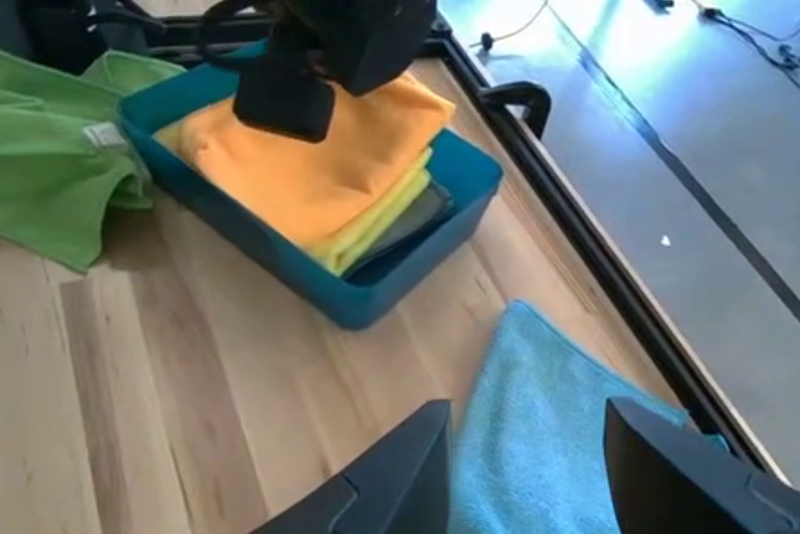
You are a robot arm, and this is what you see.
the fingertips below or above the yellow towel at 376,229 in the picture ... Below
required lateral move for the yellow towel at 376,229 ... Left
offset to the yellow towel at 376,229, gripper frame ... Left 0.09 metres, down 0.04 metres, forward 0.38 metres
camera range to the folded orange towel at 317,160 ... 0.47 metres
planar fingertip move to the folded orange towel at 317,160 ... Left 0.14 metres, up 0.01 metres
